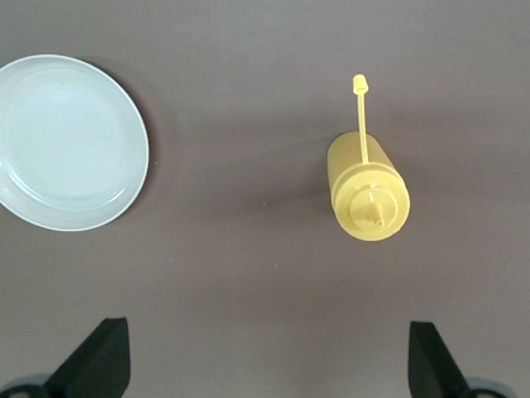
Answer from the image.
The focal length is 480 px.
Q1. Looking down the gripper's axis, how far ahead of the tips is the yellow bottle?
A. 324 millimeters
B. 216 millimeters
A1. B.

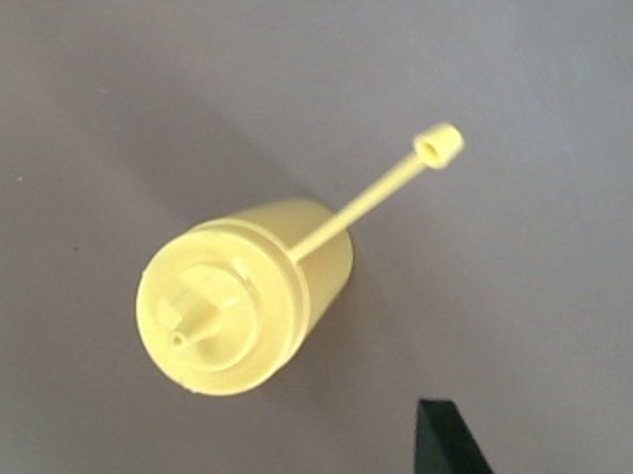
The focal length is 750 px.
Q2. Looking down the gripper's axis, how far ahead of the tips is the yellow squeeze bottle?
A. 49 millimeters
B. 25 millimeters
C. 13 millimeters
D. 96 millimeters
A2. D.

